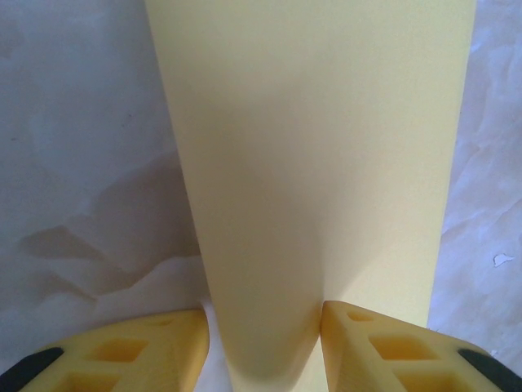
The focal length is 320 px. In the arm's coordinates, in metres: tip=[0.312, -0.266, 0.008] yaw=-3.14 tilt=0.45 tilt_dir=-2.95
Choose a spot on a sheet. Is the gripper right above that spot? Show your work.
Sheet: pixel (326, 163)
Spot straight below the gripper: (258, 316)
Error right in the picture ≈ 0.019 m
Error up in the picture ≈ 0.044 m
Picture right, in the arm's axes = (cos(yaw), sin(yaw)) = (cos(-3.14), sin(-3.14)) = (-1.000, -0.002)
Picture up, in the arm's axes = (-sin(yaw), cos(yaw)) = (0.002, -1.000)
Move = error right * picture right + error up * picture up = 0.019 * (-1.000, -0.002) + 0.044 * (0.002, -1.000) = (-0.019, -0.044) m
New position = tip + move = (0.312, -0.266) + (-0.019, -0.044) = (0.293, -0.310) m
Length of the move = sqrt((-0.019)^2 + (-0.044)^2) = 0.048 m
Lined up (within 0.02 m)? 0.048 >= 0.02, so no
